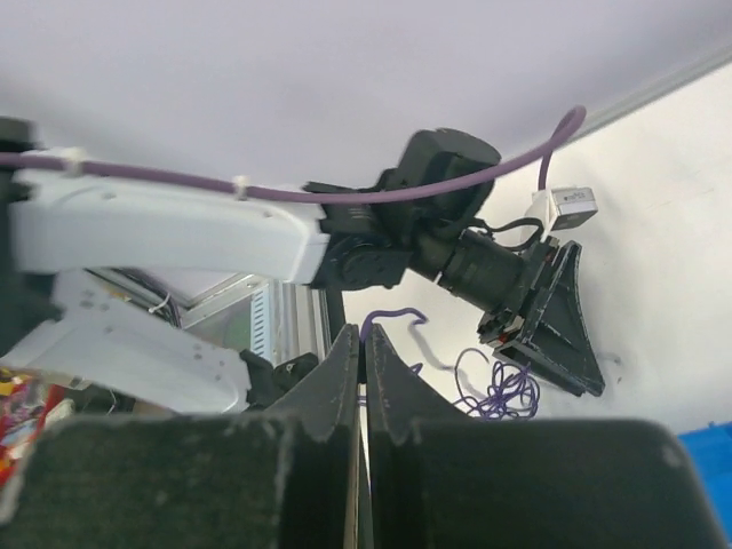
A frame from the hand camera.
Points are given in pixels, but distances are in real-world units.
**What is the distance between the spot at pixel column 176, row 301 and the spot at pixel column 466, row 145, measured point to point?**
631 millimeters

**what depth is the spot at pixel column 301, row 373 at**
572 millimeters

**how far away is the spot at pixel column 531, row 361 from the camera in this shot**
371 millimeters

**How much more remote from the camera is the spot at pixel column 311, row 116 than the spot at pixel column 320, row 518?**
502 millimeters

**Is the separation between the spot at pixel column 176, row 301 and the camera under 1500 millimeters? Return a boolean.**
true

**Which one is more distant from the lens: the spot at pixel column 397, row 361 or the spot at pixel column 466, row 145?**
the spot at pixel column 466, row 145

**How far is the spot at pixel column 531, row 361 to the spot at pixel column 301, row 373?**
303 millimeters

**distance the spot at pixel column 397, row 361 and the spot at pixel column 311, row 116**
505 millimeters

